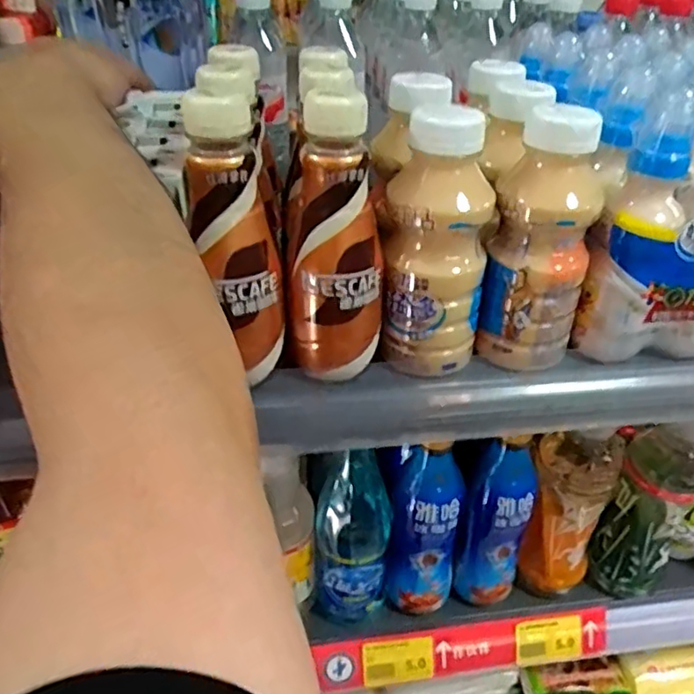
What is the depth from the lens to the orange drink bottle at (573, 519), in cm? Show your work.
Edge pixels: (582, 430), (555, 597)
Real size parallel to the image plane ≈ 15.5 cm
Size in the image = √((582 - 555)² + (597 - 430)²) = 169 px
Focal length ≈ 610 px
Distance = focal length · real size / size in the image = 610 · 15.5 / 169 = 55.9 cm
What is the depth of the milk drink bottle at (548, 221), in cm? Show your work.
Edge pixels: (563, 103), (523, 370)
Real size parallel to the image plane ≈ 15.9 cm
Size in the image = √((563 - 523)² + (370 - 103)²) = 270 px
Distance = focal length · real size / size in the image = 610 · 15.9 / 270 = 35.9 cm
